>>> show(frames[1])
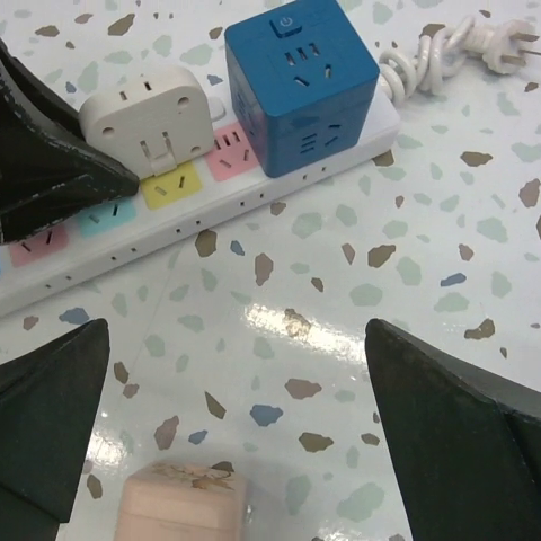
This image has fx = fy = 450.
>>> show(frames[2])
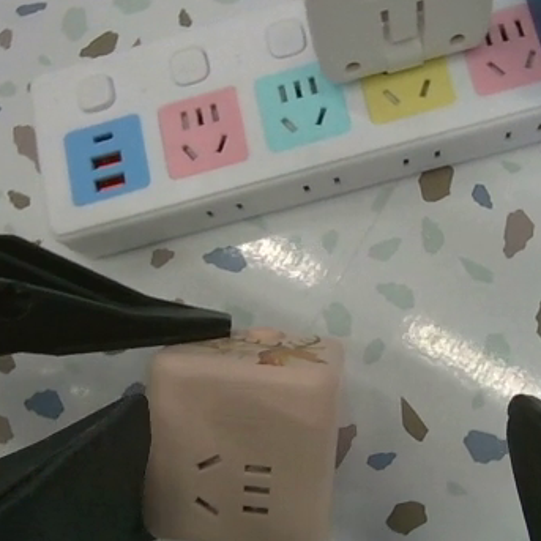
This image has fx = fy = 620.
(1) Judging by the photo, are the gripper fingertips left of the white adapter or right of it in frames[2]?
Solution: left
